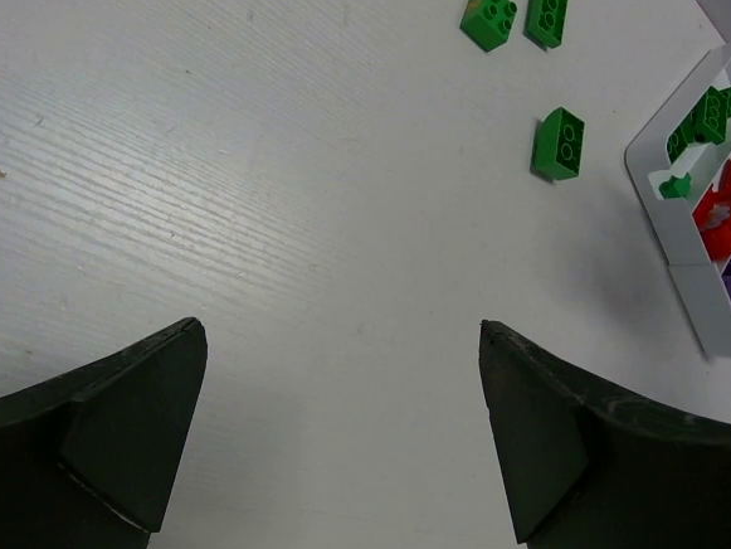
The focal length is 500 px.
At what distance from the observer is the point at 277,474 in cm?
27.2

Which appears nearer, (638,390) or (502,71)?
(502,71)

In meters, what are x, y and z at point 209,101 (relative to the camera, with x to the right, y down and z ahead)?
(-0.083, -0.092, 0.259)

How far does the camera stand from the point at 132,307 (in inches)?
9.27

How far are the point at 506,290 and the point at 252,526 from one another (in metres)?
0.237

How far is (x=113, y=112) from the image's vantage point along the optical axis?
0.768 ft

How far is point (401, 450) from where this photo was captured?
1.044 ft

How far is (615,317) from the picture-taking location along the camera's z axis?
0.455m

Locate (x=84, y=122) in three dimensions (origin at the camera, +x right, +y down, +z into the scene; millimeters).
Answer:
(-131, -71, 227)

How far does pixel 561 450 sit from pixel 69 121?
241 mm

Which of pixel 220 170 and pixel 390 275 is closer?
pixel 220 170

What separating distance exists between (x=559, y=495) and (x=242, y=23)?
0.275 meters

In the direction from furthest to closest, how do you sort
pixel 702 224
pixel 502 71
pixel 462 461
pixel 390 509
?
1. pixel 702 224
2. pixel 502 71
3. pixel 462 461
4. pixel 390 509

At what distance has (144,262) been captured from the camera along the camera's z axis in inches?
9.41

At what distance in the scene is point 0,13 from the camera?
0.693 ft

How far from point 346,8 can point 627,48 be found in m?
0.326

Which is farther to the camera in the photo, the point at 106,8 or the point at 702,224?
the point at 702,224

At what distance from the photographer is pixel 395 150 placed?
324mm

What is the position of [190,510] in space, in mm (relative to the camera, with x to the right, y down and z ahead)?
(-88, 119, 246)

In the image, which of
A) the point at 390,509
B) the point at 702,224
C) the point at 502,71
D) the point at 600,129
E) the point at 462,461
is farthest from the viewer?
the point at 702,224

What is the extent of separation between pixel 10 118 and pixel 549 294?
14.55 inches

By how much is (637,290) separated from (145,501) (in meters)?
0.483

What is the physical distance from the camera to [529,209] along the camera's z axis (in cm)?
39.4
